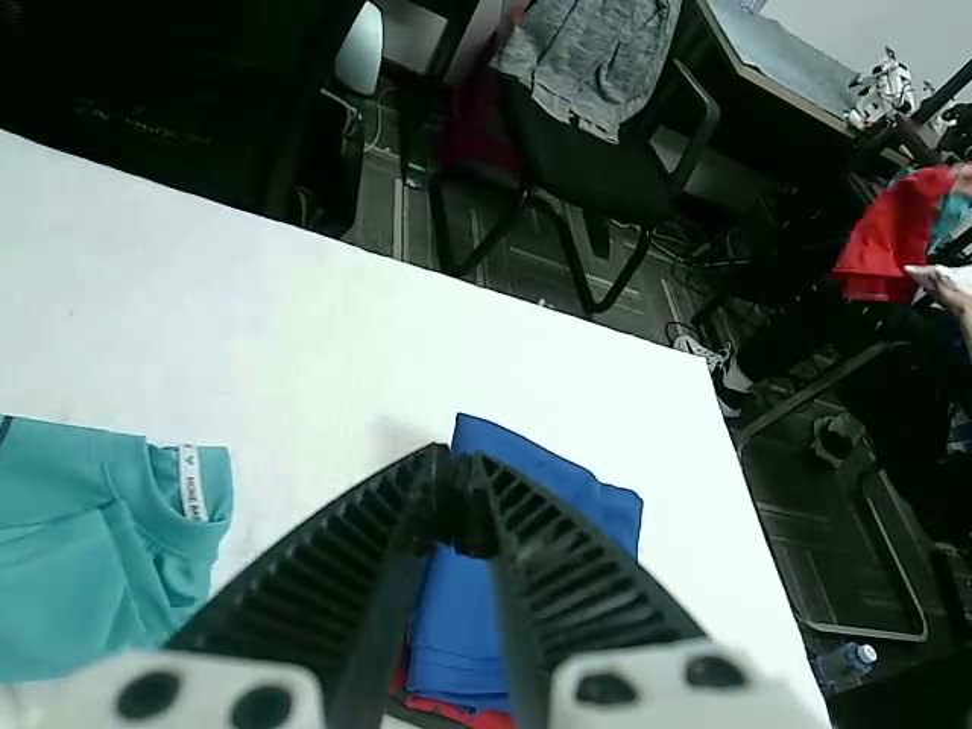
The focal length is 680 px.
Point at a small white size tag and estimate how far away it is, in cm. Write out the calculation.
Location: (190, 482)
Endpoints: (185, 446), (196, 519)
Span in pixels = sqrt((196 - 185)^2 + (519 - 446)^2) = 74 px
Real span: about 4.4 cm
Depth = focal length * real span / span in pixels = 680 * 4.4 / 74 = 40.4 cm
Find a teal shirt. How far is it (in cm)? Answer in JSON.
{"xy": [107, 565], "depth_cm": 34.4}
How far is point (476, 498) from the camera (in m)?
0.121
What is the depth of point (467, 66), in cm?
205.0
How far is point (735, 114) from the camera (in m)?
1.938
